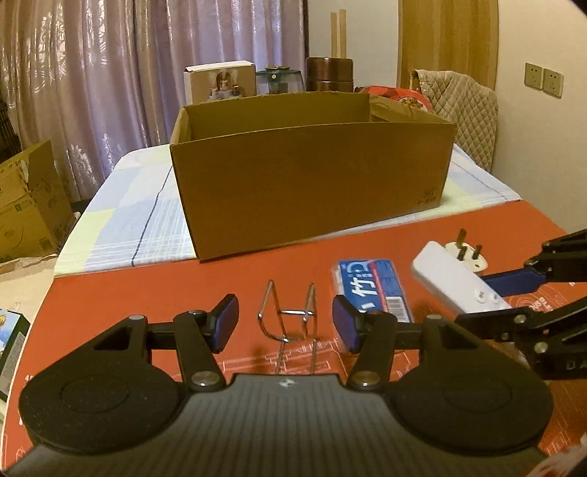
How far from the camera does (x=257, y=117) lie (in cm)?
40.8

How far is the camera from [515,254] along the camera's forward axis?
0.266m

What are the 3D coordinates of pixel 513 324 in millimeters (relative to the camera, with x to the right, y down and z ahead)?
(122, 49, 102)

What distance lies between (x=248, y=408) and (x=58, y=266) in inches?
14.45

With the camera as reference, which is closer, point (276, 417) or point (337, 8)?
point (276, 417)

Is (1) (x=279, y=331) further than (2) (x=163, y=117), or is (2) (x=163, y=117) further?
(2) (x=163, y=117)

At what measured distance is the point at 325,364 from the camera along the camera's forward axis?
186mm

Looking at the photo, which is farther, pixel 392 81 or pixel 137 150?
pixel 392 81

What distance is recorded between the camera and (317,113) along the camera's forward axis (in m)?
0.437

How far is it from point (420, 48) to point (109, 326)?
92.4 centimetres

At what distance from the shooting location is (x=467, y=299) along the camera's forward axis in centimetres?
14.3

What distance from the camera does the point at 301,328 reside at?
21.4 centimetres

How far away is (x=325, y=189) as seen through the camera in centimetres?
27.6

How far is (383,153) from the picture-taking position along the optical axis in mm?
271

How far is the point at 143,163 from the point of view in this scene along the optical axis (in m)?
0.522

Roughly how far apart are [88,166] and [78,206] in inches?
9.63

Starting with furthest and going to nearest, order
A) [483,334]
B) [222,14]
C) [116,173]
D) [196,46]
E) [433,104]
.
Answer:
[196,46] → [222,14] → [433,104] → [116,173] → [483,334]

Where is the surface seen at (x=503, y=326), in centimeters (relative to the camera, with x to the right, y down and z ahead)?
(11.9, 5.1, 10.9)

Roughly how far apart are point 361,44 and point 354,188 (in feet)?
2.596

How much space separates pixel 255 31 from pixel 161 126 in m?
0.690

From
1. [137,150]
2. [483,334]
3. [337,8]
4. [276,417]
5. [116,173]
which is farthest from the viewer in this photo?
[337,8]

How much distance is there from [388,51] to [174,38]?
3.371 feet

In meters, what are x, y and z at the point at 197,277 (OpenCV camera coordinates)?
(-0.090, 0.045, 0.265)
